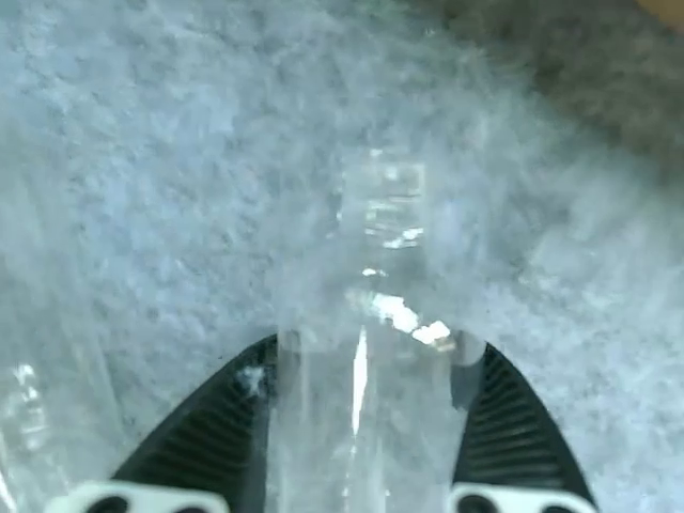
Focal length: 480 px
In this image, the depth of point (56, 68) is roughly 97 mm.
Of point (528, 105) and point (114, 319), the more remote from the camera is point (114, 319).
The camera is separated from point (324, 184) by 105 mm.
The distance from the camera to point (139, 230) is 110 mm.
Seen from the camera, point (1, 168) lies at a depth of 105 mm.
